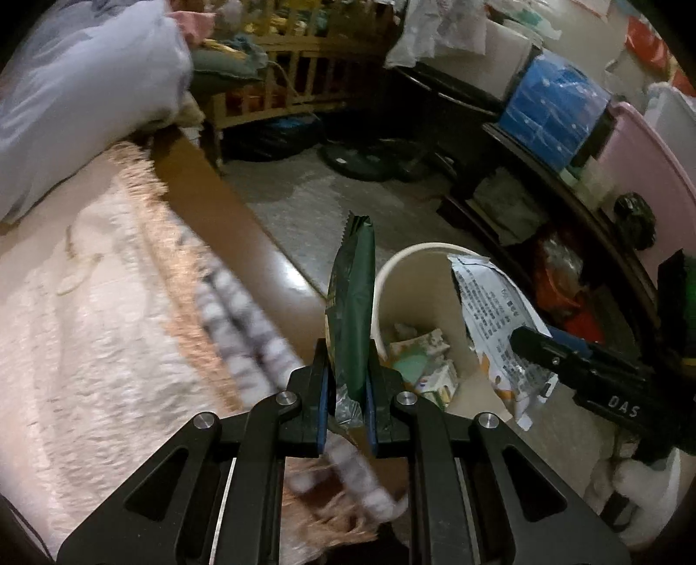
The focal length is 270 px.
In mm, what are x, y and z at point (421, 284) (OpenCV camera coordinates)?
(128, 2, 432)

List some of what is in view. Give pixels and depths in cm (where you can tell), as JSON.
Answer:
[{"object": "dark green wrapper", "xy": [353, 304], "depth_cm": 9.7}, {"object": "fuzzy cream blanket", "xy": [87, 326]}, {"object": "cream trash bin", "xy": [392, 270], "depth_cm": 33.2}, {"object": "brown wooden rail", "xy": [218, 209], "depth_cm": 22.6}, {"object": "blue package", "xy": [553, 104]}]

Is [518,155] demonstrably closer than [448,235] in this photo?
Yes

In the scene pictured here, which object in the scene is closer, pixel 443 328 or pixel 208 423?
pixel 208 423

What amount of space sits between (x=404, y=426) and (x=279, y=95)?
108.8 cm

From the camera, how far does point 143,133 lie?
245mm

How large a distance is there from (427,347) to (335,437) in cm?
38.2

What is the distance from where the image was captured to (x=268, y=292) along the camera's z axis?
18.9 centimetres

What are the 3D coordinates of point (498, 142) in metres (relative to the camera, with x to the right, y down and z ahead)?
(0.512, -0.469, 0.693)

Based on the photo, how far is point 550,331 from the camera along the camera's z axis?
0.168 meters

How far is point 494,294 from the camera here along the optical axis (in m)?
0.149

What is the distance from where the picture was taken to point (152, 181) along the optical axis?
21.4cm

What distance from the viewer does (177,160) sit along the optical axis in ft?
0.843

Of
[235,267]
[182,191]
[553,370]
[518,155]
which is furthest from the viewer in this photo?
[518,155]

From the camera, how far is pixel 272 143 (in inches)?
36.66

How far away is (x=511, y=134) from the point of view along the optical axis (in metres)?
0.643

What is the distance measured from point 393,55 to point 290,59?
0.362 metres

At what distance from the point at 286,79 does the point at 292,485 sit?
108.3 centimetres
